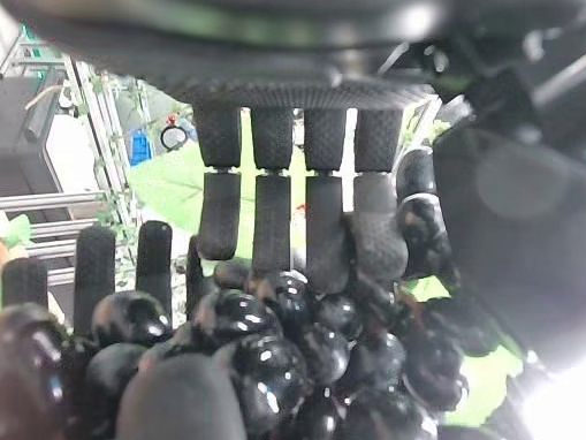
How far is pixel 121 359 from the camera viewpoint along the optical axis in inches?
3.08

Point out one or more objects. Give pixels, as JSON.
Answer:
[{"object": "grapes", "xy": [252, 353]}]

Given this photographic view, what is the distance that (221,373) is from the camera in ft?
0.21

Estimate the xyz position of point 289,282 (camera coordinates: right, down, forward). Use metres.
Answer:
(-0.001, 0.018, 0.100)

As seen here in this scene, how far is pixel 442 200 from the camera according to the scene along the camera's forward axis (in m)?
0.08

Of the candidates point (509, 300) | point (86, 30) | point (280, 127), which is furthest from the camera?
point (280, 127)

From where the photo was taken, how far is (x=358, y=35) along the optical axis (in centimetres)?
5.2

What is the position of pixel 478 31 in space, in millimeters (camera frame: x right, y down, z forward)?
(27, -28, 52)

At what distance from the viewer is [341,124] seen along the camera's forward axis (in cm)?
12.0

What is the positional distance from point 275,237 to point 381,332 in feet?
0.16

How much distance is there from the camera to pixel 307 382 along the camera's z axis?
0.08 metres

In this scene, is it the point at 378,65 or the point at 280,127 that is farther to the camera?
the point at 280,127

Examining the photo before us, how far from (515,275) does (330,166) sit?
0.07m

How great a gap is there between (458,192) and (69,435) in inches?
3.58

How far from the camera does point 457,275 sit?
84 mm

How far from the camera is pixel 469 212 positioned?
0.07m

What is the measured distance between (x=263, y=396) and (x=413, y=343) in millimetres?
44

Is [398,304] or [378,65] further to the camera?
[398,304]
